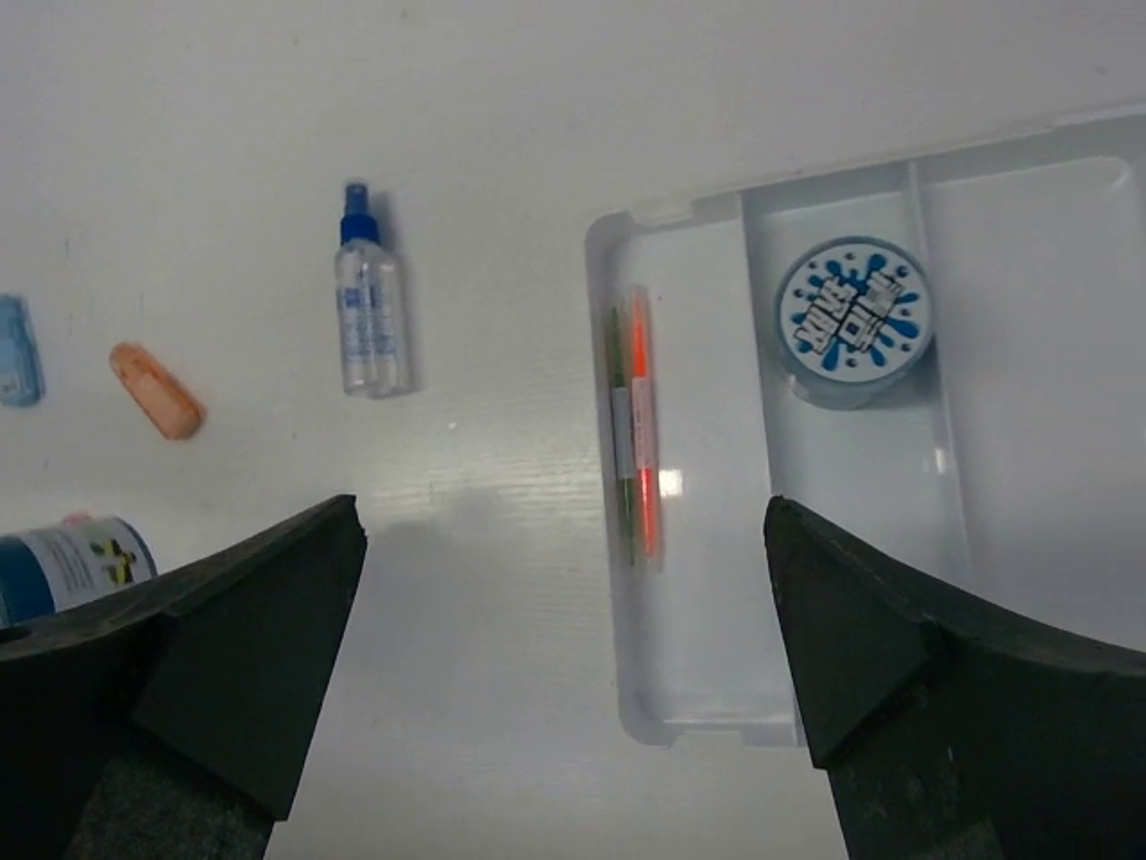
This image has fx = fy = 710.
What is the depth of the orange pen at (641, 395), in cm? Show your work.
True size ≈ 14.6 cm
Edges: (636, 289), (651, 561)
Size in pixels = √((651 − 636)² + (561 − 289)²) = 272 px
Distance from the camera = focal length × true size / size in pixels = 710 × 14.6 / 272 = 38.1 cm
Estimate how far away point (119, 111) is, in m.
0.51
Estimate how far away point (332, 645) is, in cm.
13.2
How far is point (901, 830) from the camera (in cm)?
8.5
